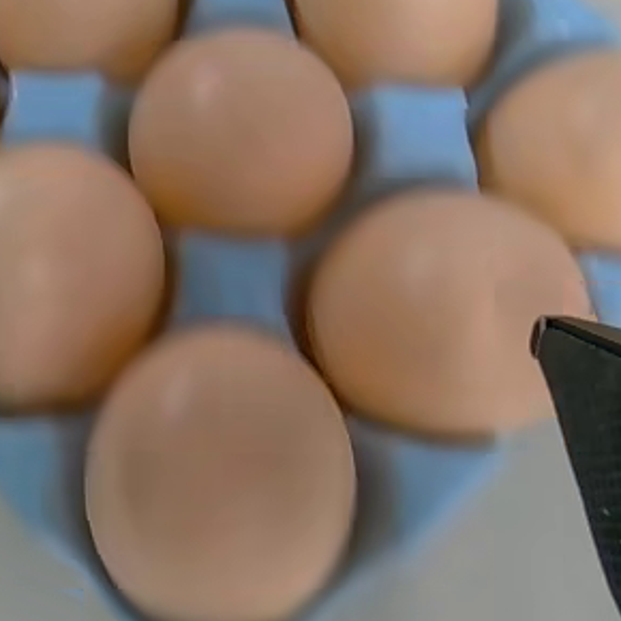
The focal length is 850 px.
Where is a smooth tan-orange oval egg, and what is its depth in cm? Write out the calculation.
Pixel: (217, 450)
Opposite edges: (86, 481), (354, 481)
Apparent span = 354 − 86 = 268 px
Physical span ≈ 3.8 cm
Distance from the camera = focal length × physical span / apparent span = 850 × 3.8 / 268 = 12.1 cm
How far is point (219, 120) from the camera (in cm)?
14.3
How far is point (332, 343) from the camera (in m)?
0.135
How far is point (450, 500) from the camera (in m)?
0.127
